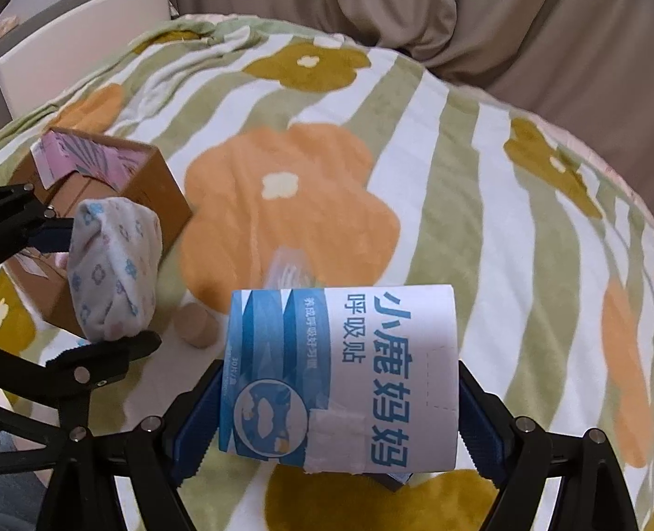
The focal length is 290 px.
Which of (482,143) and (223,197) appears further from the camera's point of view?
(482,143)

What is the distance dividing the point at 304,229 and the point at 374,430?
218 millimetres

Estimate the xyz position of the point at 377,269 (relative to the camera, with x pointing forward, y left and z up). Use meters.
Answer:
(0.263, -0.047, -0.004)

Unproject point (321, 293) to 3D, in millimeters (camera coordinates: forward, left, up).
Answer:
(97, 2, -9)

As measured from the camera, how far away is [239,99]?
0.39m

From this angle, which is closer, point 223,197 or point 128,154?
point 128,154

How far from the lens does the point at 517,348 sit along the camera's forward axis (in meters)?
0.23

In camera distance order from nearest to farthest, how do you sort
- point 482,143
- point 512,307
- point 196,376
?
point 196,376
point 512,307
point 482,143

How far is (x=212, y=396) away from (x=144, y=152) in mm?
222

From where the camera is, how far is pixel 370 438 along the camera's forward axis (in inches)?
3.02

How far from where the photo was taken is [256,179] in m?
0.30

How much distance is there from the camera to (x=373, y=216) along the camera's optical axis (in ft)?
0.93

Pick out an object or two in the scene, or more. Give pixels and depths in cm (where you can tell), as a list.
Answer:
- white panel [77,38]
- flower-patterned striped blanket [453,179]: 32.9 cm
- beige cylinder [195,325]: 21.4 cm

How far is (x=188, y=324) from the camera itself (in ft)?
0.70

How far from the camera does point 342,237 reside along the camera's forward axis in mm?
273

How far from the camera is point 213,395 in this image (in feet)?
0.29

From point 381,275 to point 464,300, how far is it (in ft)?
0.27

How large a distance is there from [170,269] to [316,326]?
225 mm
